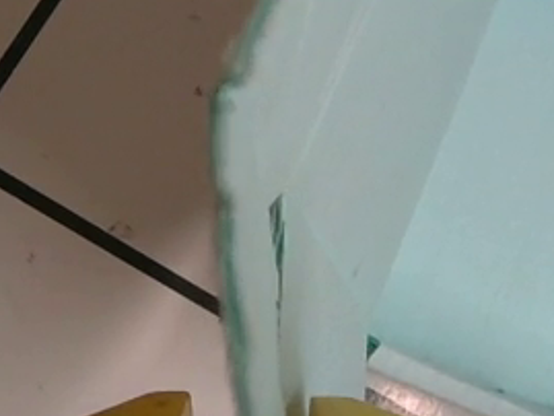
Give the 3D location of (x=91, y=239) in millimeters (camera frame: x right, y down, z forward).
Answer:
(-45, 8, 196)

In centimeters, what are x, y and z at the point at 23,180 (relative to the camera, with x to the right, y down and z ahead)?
(-6.0, -0.7, 19.0)

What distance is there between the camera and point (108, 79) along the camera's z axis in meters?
0.198

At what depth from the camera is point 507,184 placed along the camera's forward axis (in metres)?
0.238

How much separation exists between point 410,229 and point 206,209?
0.189ft

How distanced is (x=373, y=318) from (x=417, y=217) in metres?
0.030

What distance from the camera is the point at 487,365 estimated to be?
0.234m

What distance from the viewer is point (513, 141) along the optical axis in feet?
0.784

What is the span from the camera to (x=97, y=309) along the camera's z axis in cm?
19.6

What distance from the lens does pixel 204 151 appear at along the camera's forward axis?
0.207 metres

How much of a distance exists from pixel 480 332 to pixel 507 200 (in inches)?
1.50

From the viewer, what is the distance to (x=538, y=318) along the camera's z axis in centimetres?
24.0

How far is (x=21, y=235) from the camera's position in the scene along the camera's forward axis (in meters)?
0.190

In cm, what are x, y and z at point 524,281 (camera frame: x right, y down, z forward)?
(7.1, 2.0, 23.9)

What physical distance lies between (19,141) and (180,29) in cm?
4.9

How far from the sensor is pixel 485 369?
0.233m
